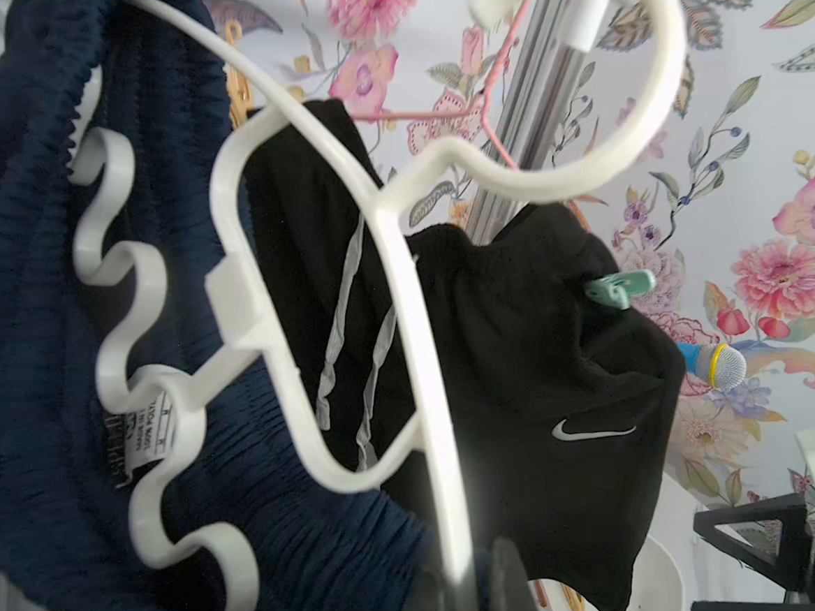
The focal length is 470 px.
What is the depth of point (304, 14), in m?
0.49
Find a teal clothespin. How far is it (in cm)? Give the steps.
Pixel: (617, 288)
Edge pixels: (586, 295), (654, 286)
Size in the image = √((654 − 586)² + (295 − 286)²) = 69 px
Actual size ≈ 4.3 cm
Distance from the camera = focal length × actual size / size in the image = 470 × 4.3 / 69 = 29.3 cm
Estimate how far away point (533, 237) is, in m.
0.29
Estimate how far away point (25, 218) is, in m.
0.14
